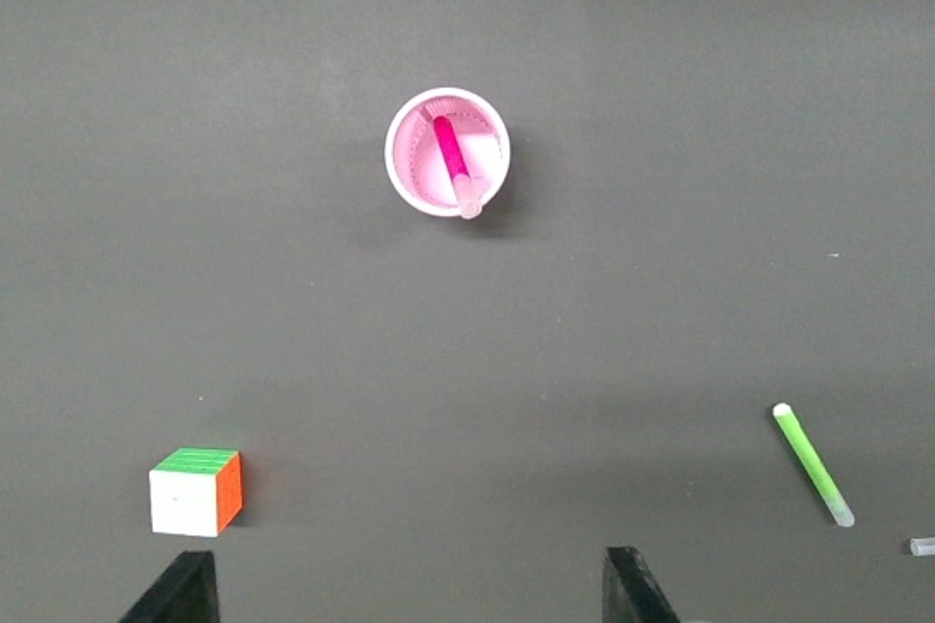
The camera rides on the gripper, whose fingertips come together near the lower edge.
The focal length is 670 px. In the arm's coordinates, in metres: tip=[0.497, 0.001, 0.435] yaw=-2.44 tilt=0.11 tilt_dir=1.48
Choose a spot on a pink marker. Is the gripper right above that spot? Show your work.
Pink marker: at (467, 196)
Spot straight below the gripper: (483, 328)
Gap right in the image ~ -0.006 m
Gap up in the image ~ 0.111 m
Image right, in the arm's axes = (cos(yaw), sin(yaw)) = (cos(-2.44), sin(-2.44)) = (-0.764, -0.645)
Image up, in the arm's axes = (-sin(yaw), cos(yaw)) = (0.645, -0.764)
Move = gap right * image right + gap up * image up = -0.006 * (-0.764, -0.645) + 0.111 * (0.645, -0.764) = (0.076, -0.081) m
Goal = tip + move = (0.497, 0.001) + (0.076, -0.081) = (0.573, -0.080) m
Length of the move = sqrt(0.076**2 + (-0.081)**2) = 0.111 m
Lined up (within 0.02 m)? 0.111 >= 0.02, so no
